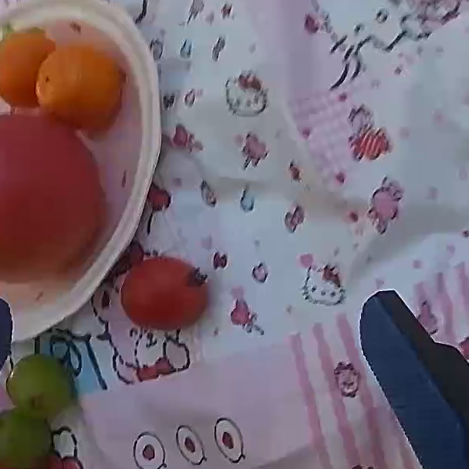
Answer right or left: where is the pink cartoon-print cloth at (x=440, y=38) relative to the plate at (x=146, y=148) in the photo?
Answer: right
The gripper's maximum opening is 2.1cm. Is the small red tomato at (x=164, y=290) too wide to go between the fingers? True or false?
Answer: true
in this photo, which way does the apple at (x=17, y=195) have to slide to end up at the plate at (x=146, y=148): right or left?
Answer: right
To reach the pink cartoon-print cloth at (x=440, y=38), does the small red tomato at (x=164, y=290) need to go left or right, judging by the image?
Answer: right
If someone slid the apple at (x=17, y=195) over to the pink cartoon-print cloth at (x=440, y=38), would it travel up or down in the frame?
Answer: up
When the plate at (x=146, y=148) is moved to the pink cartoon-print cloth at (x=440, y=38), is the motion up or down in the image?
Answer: up
